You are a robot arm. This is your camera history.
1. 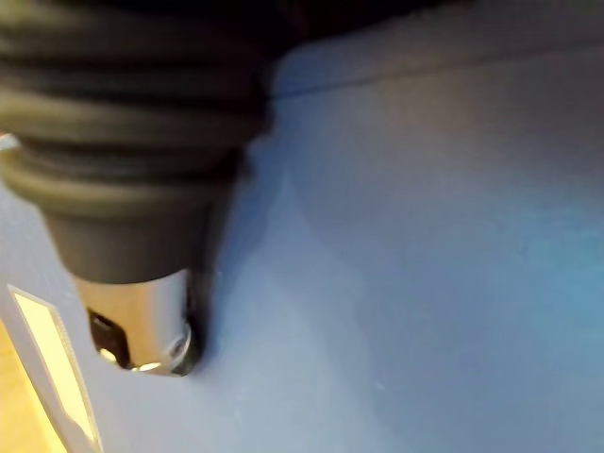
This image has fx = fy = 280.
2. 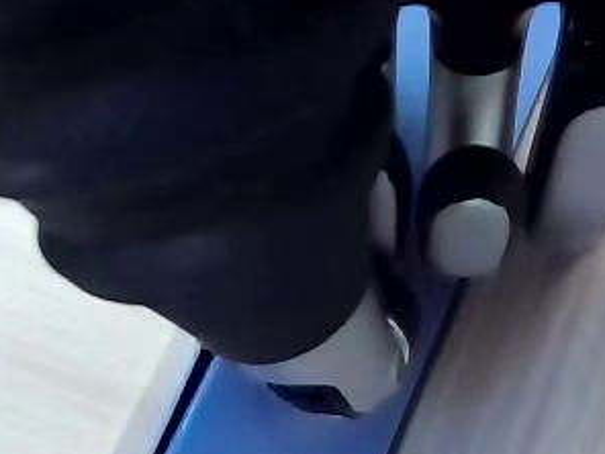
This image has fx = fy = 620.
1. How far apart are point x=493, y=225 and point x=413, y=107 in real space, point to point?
approximately 1.6 inches
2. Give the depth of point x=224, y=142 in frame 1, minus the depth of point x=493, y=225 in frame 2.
-1.2 inches
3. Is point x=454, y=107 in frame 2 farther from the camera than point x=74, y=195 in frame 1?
yes
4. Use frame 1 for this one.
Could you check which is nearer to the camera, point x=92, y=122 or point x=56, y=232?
point x=92, y=122
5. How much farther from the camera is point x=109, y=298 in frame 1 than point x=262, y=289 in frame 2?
1.2 inches
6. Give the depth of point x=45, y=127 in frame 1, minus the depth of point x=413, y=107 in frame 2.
-2.8 inches
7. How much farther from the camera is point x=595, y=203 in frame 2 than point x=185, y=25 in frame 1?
2.0 inches
